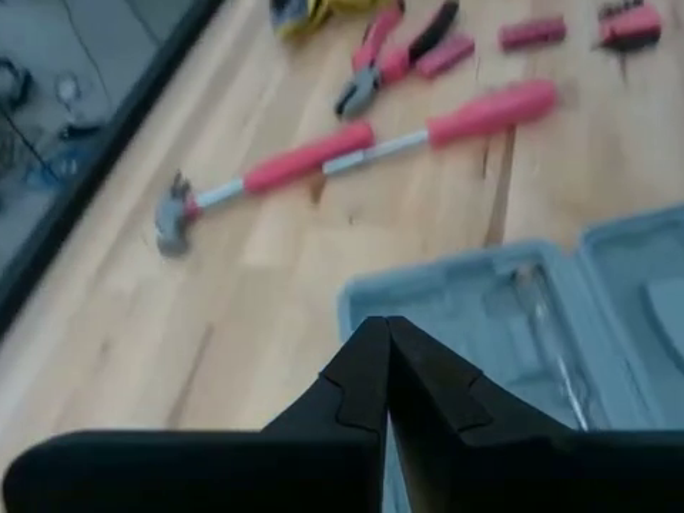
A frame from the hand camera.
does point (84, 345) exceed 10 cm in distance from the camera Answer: Yep
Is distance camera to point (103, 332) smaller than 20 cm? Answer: Nope
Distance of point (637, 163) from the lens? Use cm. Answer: About 28.3 cm
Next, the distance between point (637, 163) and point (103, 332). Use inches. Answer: About 14.9 in
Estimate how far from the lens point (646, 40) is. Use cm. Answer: About 33.2 cm
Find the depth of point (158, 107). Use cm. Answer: About 48.4 cm
